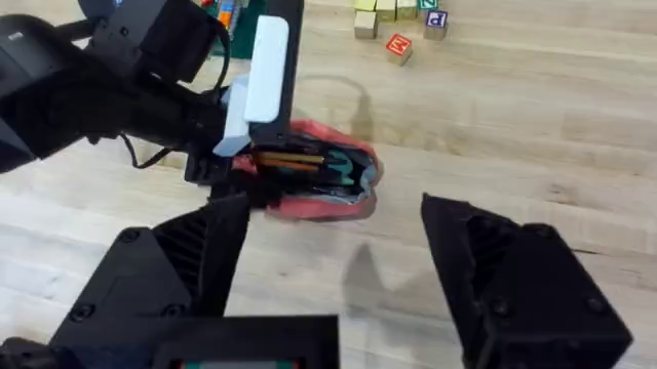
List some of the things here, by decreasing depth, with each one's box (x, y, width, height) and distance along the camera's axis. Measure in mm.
- dark green tray: [206, 0, 60, 59]; 626 mm
- wooden letter block: [354, 11, 24, 28]; 574 mm
- wooden letter block: [424, 10, 24, 30]; 558 mm
- wooden letter block: [386, 34, 27, 32]; 554 mm

